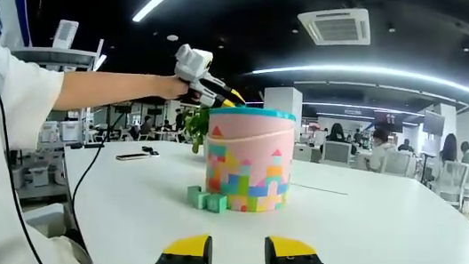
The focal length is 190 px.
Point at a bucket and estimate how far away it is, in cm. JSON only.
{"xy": [249, 149], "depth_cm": 34.5}
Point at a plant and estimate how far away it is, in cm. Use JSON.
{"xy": [195, 123], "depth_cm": 84.5}
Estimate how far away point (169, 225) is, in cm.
28.0
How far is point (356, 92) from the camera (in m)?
4.586
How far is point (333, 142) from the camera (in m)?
2.409
